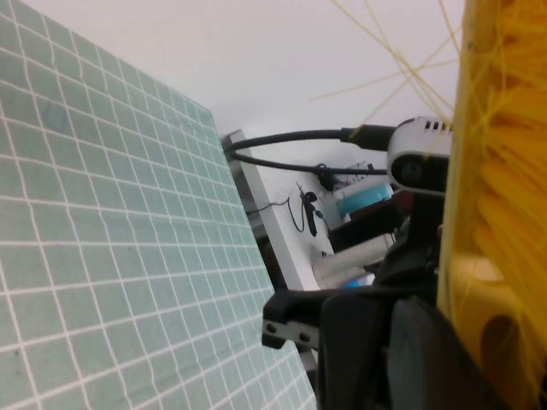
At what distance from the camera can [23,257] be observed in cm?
42.2

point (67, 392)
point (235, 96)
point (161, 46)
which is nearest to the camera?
point (67, 392)

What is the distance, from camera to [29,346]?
389 millimetres

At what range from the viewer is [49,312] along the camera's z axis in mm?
421

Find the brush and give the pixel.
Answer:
[500, 170]

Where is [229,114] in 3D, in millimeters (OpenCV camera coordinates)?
(-80, -189, 988)

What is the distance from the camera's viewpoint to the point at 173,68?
0.795 metres

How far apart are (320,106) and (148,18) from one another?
48.6 centimetres

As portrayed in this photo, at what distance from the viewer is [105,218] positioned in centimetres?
54.5

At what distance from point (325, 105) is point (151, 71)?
1.387 ft

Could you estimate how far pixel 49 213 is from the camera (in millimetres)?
471

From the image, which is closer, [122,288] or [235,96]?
[122,288]

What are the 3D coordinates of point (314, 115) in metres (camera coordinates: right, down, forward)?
(0.094, -0.209, 1.111)

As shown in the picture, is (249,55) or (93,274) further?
(249,55)

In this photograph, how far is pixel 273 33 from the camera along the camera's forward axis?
2.602ft

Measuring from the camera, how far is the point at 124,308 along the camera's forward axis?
509 millimetres

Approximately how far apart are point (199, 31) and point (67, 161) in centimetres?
30.8

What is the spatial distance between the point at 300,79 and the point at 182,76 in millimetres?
234
